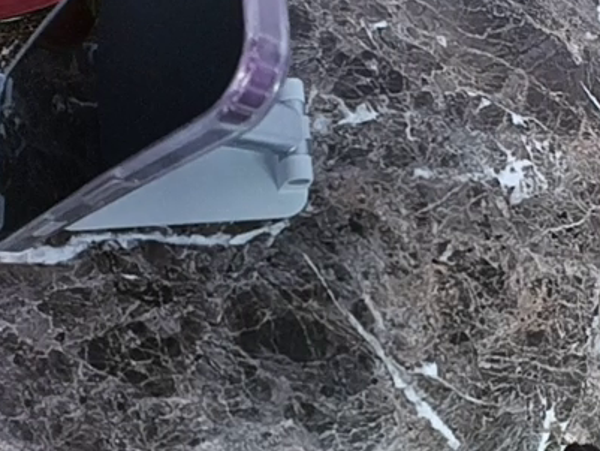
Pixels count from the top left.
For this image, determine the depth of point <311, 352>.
Looks like 21.4cm.
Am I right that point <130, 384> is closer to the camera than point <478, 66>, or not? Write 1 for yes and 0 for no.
1
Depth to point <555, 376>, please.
That's 24.0cm.
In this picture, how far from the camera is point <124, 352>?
I'd estimate 19.7cm.
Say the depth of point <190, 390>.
Depth: 20.0cm.
